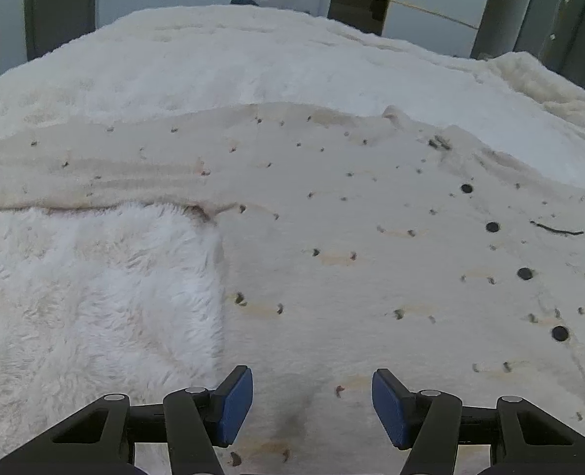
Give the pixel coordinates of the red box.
I don't see the red box anywhere in the frame.
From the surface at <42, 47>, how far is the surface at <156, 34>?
about 155.0 centimetres
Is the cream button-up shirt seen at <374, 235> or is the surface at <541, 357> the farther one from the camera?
the cream button-up shirt seen at <374, 235>
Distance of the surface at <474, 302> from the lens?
about 26.3 centimetres
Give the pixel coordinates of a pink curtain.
I can't answer that: there isn't a pink curtain in the photo.
